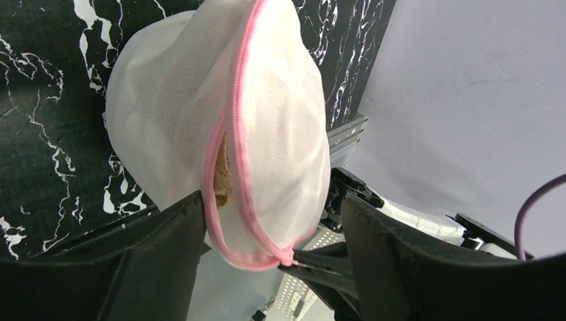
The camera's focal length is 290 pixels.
Q: How far does the hand have to reach forward to get level with the laundry bag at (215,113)? Report lengths in millimeters. No need to be exact. Number only.
A: 20
Q: Side of the laundry bag with respect to the end effector: left or right?
A: left
